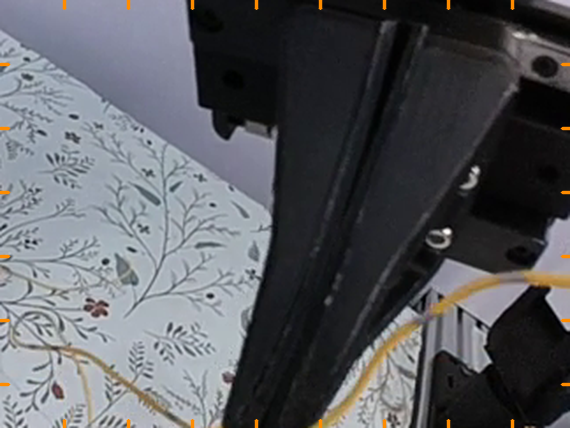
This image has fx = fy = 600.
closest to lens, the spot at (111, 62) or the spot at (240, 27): the spot at (240, 27)
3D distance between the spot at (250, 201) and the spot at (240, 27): 49.4 centimeters
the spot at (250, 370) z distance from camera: 9.2 centimeters
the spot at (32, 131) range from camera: 50.1 centimeters
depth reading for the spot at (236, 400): 9.1 centimeters
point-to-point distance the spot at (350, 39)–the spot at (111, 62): 61.1 centimeters
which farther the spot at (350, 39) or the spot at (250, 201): the spot at (250, 201)
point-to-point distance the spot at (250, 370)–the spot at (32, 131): 47.5 centimeters
